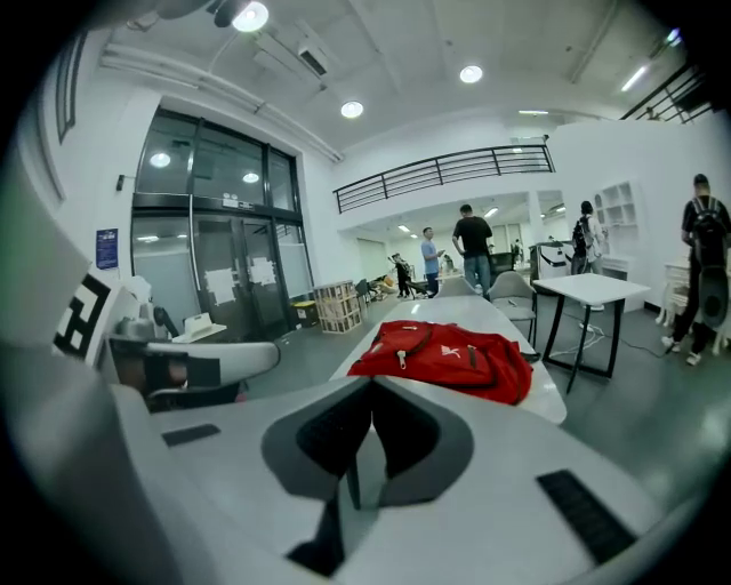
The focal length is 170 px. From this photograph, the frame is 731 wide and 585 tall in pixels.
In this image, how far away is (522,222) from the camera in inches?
135.75

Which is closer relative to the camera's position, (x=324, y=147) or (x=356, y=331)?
(x=356, y=331)

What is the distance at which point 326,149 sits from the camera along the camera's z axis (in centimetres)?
371.8

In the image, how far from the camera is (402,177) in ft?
12.703

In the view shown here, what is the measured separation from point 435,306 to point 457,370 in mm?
787

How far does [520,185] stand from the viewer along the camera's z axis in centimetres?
278.8

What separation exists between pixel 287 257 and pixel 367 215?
2363 millimetres

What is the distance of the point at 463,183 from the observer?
3342 millimetres

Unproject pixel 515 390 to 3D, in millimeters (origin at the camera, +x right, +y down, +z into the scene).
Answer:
(316, 217, 283)

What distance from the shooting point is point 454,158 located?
3.275 metres

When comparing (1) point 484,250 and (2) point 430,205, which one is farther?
(2) point 430,205

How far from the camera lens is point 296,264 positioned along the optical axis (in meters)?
3.702

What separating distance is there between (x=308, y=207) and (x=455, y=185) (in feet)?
11.287

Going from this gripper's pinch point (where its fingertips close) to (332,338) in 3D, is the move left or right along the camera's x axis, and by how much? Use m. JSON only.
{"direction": "left", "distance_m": 0.633}

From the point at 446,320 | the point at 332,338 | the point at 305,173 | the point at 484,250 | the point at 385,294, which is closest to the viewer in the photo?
the point at 446,320

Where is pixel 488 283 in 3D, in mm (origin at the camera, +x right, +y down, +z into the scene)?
(1746, -115, 2314)

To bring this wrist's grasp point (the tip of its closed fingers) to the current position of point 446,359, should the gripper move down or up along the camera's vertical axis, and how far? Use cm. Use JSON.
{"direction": "down", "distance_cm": 11.2}

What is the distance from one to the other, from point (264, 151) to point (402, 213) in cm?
355.6

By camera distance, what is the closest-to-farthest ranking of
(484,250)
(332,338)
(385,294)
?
1. (484,250)
2. (332,338)
3. (385,294)

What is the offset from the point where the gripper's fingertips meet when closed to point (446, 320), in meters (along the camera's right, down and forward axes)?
(0.383, 0.094, 0.727)

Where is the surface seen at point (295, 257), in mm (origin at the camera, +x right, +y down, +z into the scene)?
(-1738, -770, 3689)

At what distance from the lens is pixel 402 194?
3.978m

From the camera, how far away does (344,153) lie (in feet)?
14.006

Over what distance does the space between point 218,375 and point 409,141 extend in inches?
209.14

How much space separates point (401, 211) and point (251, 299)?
384.0 centimetres

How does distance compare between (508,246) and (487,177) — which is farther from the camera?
(508,246)

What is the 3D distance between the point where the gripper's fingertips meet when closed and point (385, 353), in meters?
0.301
